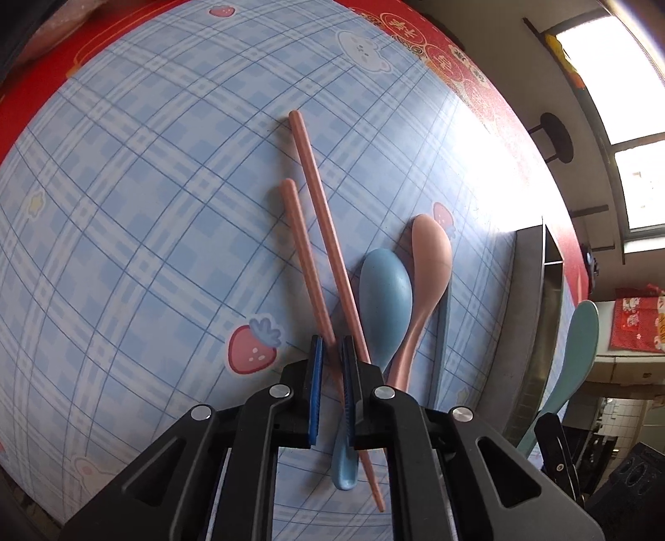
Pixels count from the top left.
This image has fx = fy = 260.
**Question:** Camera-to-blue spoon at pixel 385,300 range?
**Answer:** Around 13.0 cm

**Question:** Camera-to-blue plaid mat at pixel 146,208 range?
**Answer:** Around 9.8 cm

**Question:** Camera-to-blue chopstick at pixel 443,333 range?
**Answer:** Around 16.5 cm

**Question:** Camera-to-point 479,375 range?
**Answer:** Around 18.9 cm

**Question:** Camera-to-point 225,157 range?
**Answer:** Around 11.6 cm

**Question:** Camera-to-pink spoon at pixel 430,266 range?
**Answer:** Around 14.8 cm

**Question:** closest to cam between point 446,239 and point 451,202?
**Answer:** Point 446,239

